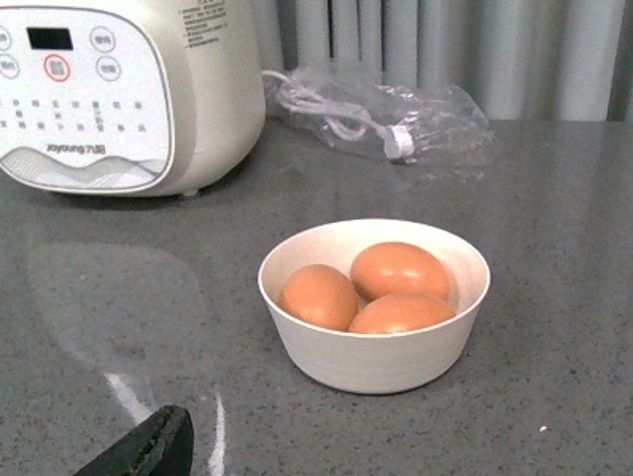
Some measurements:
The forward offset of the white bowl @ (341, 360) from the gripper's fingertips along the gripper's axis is 0.16 m.
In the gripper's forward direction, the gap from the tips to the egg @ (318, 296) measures 0.19 m.
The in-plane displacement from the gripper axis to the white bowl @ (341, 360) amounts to 0.03 m left and 0.11 m down.
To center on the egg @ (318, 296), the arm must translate left.
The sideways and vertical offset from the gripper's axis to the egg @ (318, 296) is 0.04 m left and 0.10 m down.
